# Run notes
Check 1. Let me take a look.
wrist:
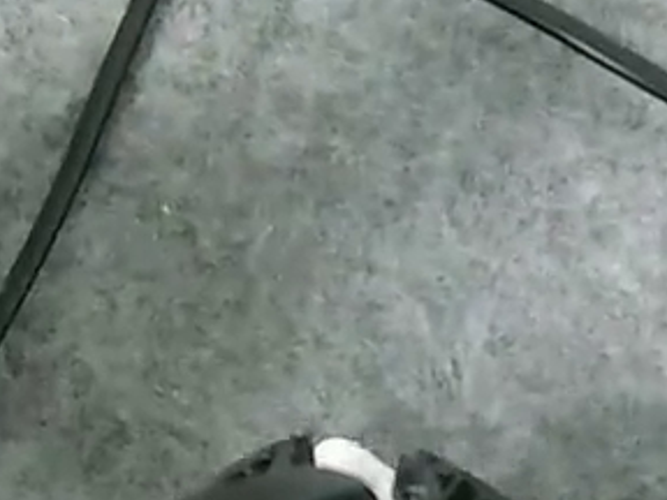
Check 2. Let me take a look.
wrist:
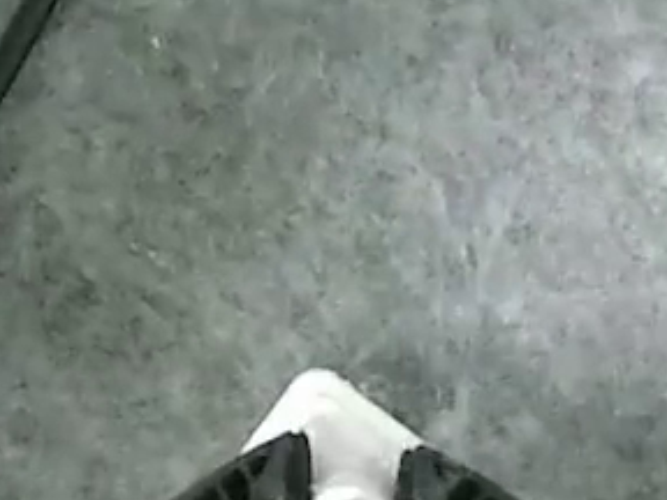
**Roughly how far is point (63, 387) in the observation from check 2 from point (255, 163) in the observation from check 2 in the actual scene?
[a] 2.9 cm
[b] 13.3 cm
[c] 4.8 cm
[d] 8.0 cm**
c

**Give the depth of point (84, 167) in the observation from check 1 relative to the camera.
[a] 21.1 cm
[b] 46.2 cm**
a

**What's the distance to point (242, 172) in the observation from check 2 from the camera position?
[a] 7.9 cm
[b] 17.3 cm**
b

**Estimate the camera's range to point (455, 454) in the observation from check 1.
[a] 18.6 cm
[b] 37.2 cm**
a

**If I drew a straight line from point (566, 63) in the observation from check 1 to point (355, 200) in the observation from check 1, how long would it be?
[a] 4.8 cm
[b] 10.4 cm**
a

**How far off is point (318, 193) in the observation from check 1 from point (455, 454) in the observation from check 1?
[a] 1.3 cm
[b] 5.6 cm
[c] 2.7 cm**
b

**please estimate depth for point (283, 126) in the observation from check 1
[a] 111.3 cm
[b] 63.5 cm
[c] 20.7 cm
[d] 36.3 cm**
c

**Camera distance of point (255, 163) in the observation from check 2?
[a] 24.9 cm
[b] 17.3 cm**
b

